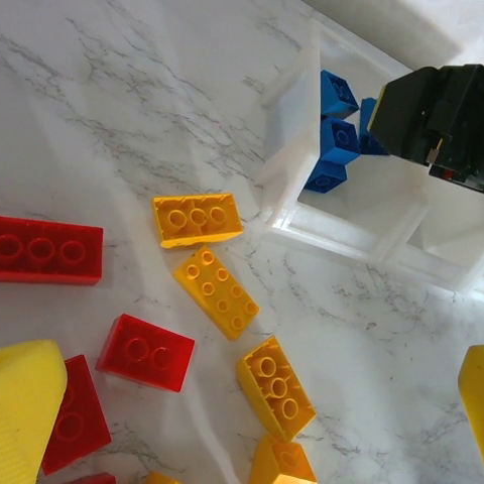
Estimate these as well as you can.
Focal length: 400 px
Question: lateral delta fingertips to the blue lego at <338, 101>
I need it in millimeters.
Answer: Probably 61 mm right.

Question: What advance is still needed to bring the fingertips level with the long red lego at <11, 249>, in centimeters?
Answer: 10.9 cm from the fingertips.

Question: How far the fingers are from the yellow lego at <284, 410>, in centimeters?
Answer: About 19.8 cm from the yellow lego at <284, 410>.

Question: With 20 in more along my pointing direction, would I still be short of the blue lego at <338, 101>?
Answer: Nope.

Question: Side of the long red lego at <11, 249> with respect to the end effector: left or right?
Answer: I'd say left.

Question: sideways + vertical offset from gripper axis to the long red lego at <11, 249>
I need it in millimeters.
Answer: It's 134 mm left and 35 mm down in the gripper's frame.

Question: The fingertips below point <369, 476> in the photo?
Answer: Nope.

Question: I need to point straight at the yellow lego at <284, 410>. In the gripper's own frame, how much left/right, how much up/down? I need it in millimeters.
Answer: The sideways and vertical offset from the gripper's axis to the yellow lego at <284, 410> is 16 mm right and 164 mm down.

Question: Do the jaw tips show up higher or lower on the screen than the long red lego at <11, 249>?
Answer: The jaw tips are lower in the image.

